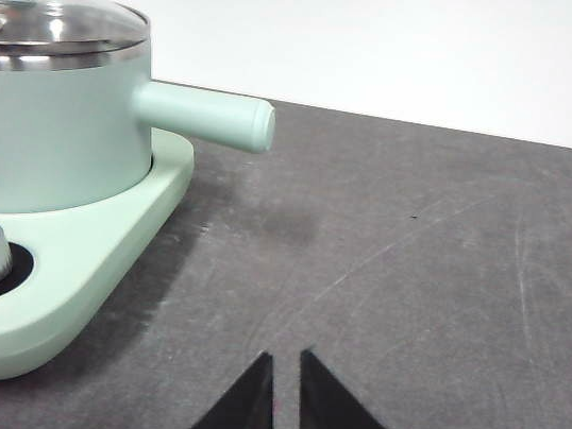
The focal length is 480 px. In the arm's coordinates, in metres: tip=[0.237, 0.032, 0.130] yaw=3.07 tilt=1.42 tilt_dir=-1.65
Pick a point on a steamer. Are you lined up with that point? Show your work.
Steamer: at (37, 129)
Where the gripper would land if it went straight down: below the image
Gap right in the image ≈ -0.131 m
Gap up in the image ≈ 0.159 m
Image right, in the arm's axes = (cos(yaw), sin(yaw)) = (cos(3.07), sin(3.07)) = (-0.997, 0.072)
Image up, in the arm's axes = (-sin(yaw), cos(yaw)) = (-0.072, -0.997)
Move = gap right × image right + gap up × image up = -0.131 × (-0.997, 0.072) + 0.159 × (-0.072, -0.997) = (0.119, -0.168) m
New position = tip + move = (0.237, 0.032) + (0.119, -0.168) = (0.356, -0.136) m
Distance to move = √(0.119² + (-0.168)²) = 0.206 m
Lined up (within 0.02 m)? 0.206 ≥ 0.02, so no
